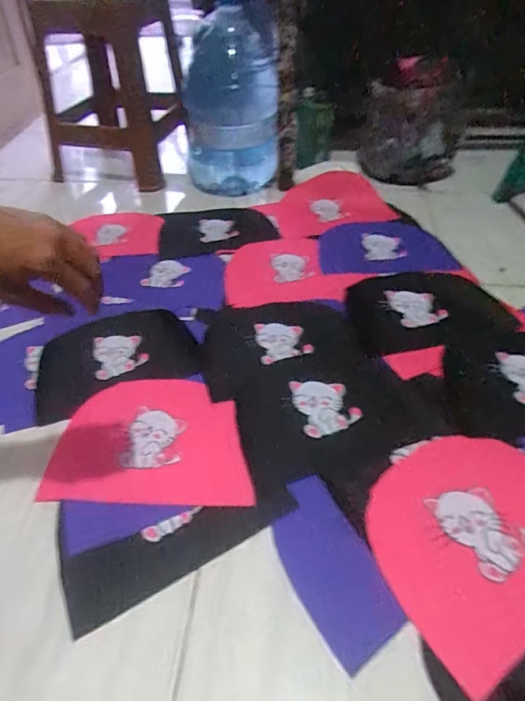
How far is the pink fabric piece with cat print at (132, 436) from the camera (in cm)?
67.5
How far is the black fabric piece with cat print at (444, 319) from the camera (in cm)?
86.2
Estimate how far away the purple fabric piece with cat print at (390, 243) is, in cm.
101.9
